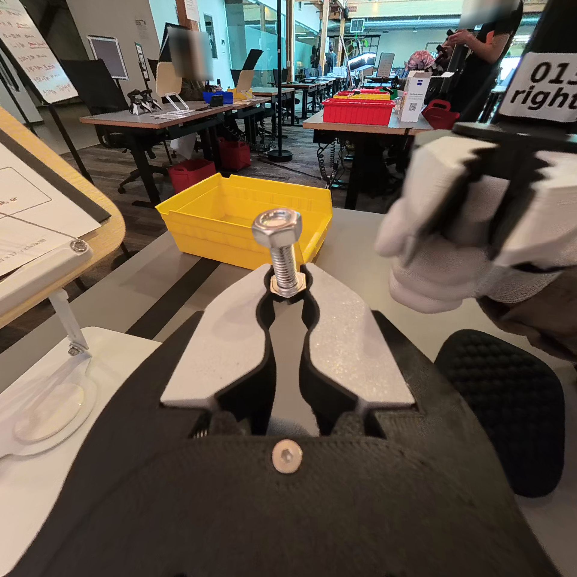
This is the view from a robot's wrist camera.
sensor-to-point at (489, 60) distance	69 inches.
3D dist the bolt seen at (279, 246) to the white stand seen at (53, 390)	14 inches.
farther object (the grey table seen at (150, 281) | the point at (453, 143))	The grey table seen at (150, 281).
